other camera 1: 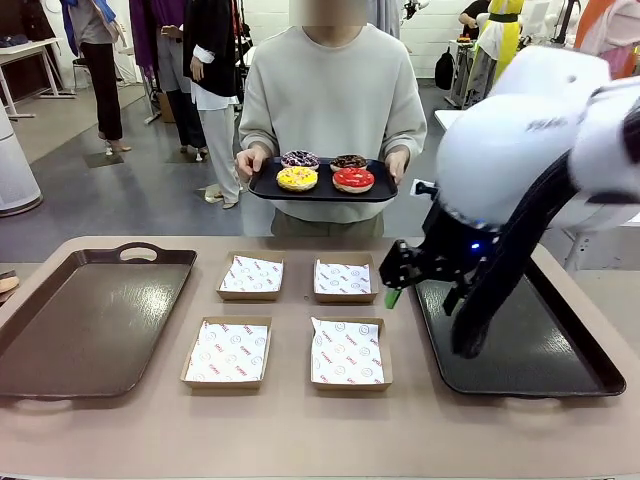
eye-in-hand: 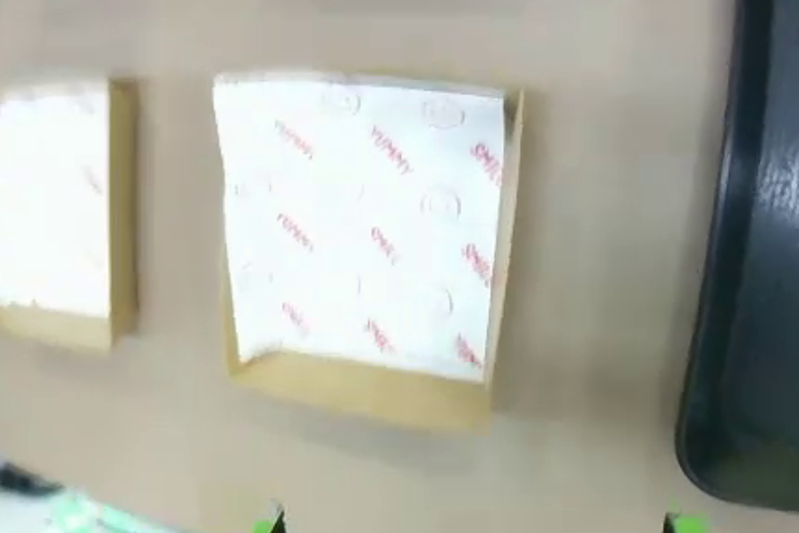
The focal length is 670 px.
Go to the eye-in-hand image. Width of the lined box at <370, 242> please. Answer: Maybe 12.7 cm.
